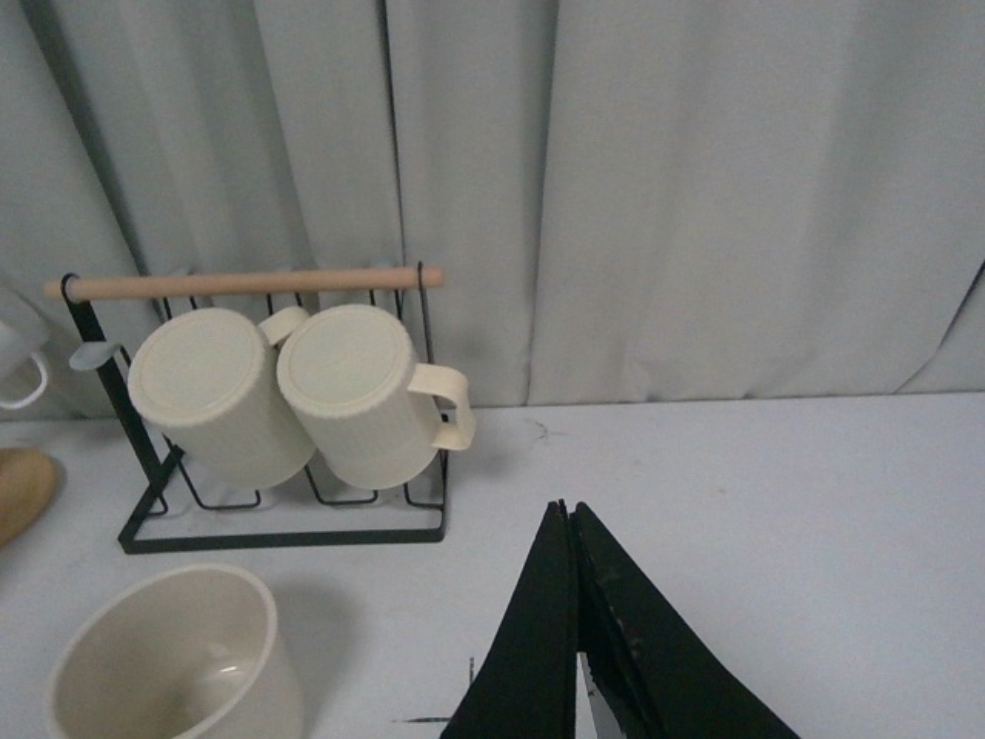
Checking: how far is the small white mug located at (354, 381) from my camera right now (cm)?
32.8
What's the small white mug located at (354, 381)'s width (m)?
0.073
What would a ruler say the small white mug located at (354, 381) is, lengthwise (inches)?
4.6
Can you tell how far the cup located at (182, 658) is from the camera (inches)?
12.7
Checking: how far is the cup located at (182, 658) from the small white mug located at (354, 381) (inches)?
6.8
